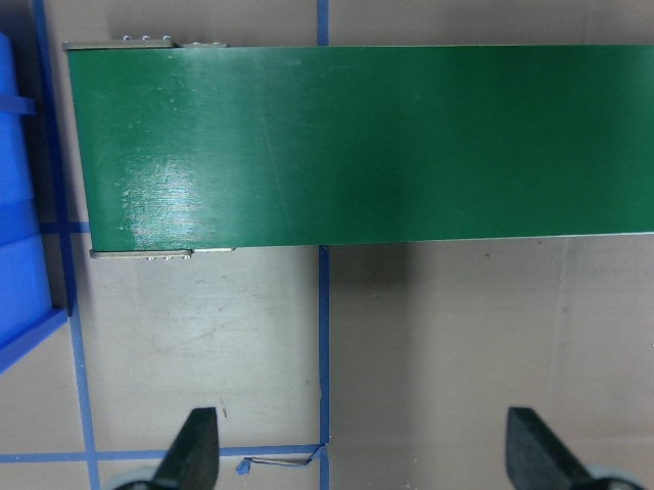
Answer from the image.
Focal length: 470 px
**Question:** Tool tip moves 140 millimetres along its heading. Still short of the blue bin @ column 28, row 316 afterwards?
**Answer:** yes

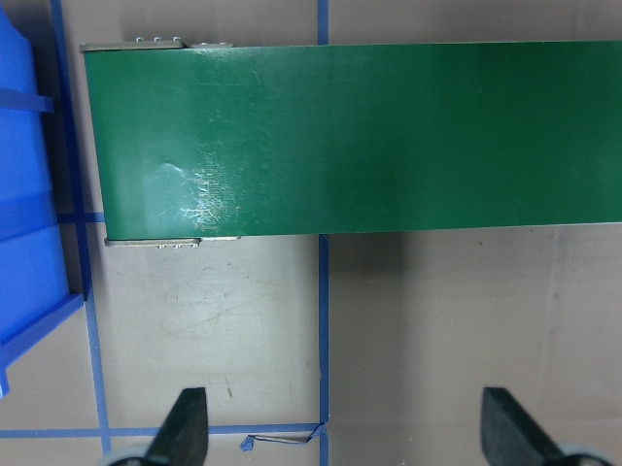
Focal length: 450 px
**Question:** Tool tip moves 310 millimetres along its heading. Still short of the blue bin @ column 37, row 301 afterwards?
**Answer:** no

